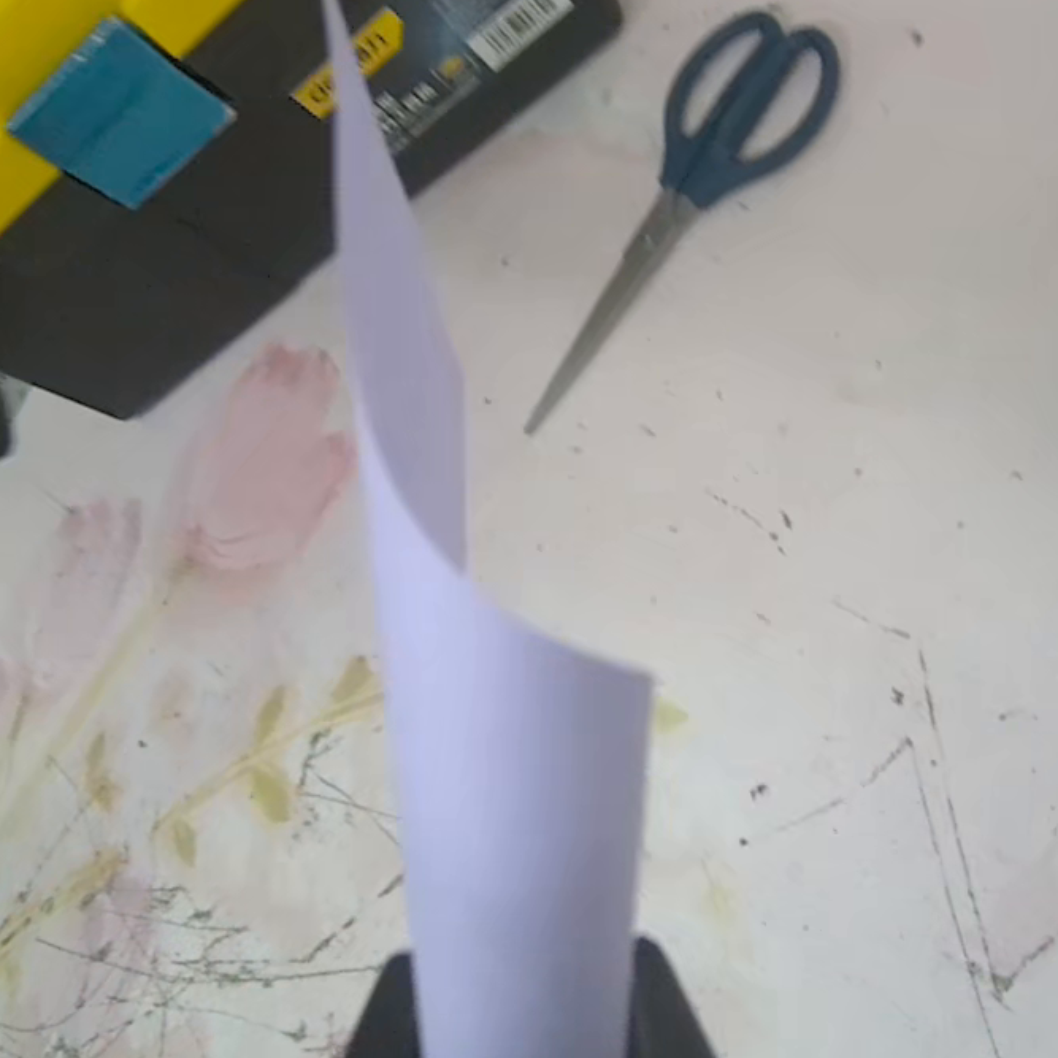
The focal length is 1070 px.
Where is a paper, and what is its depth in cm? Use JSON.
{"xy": [486, 684], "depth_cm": 5.7}
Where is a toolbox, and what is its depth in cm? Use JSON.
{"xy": [64, 175], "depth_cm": 42.3}
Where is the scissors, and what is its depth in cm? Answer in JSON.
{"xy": [708, 162], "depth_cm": 38.6}
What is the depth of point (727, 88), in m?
0.392
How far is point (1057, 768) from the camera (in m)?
0.261
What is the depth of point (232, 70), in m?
0.408
